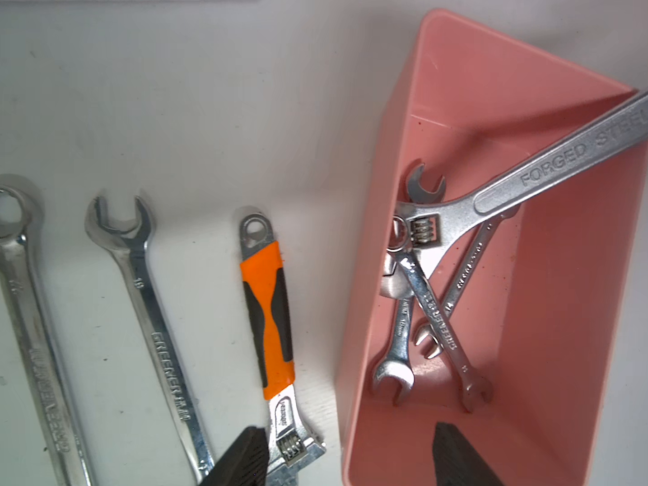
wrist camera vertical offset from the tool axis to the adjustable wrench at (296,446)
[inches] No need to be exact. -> down by 5
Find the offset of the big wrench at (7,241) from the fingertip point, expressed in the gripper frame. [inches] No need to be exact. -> left by 8 / up by 1 / forward by 4
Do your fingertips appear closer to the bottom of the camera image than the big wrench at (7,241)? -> yes
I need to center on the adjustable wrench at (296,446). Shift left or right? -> left
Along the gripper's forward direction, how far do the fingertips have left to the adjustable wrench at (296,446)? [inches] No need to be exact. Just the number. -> 3
